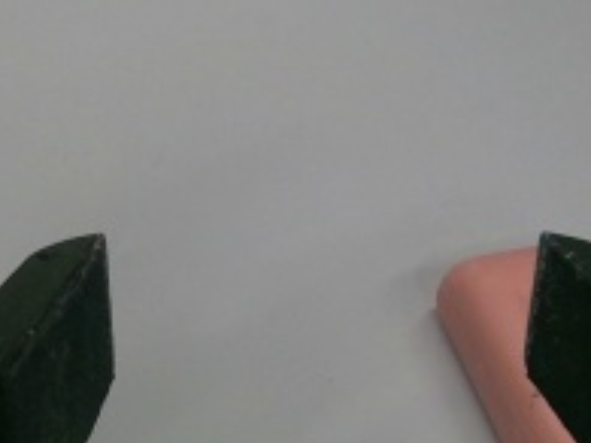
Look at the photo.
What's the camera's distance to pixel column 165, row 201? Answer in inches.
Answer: 9.8 inches
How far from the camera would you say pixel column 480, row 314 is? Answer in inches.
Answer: 7.9 inches
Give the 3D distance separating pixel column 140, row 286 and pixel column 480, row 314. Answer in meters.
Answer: 0.111 meters
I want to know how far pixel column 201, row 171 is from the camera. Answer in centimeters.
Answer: 25.9 centimeters
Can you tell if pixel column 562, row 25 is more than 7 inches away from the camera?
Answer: Yes
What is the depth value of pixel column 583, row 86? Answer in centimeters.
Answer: 31.8 centimeters
